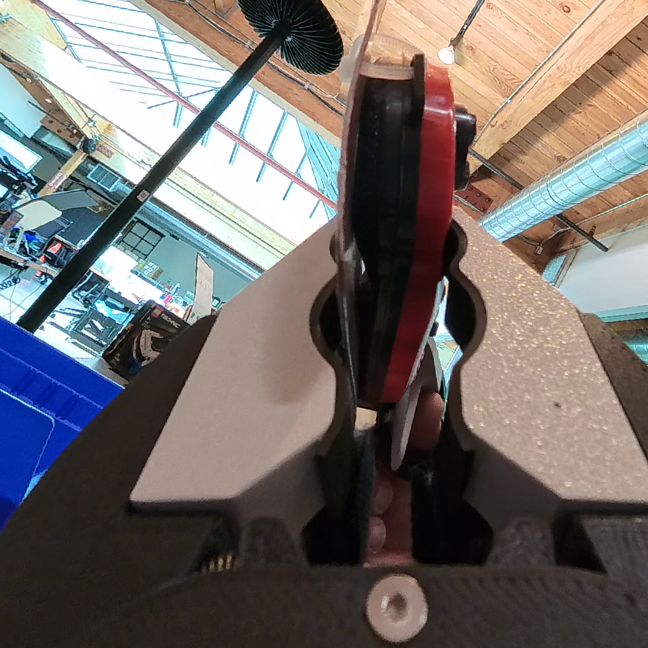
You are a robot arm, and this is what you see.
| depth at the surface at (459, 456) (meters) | 0.07 |
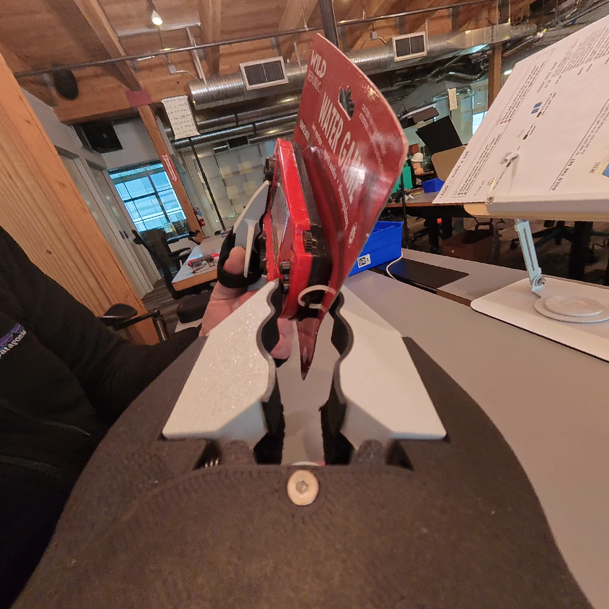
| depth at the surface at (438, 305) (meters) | 0.51 |
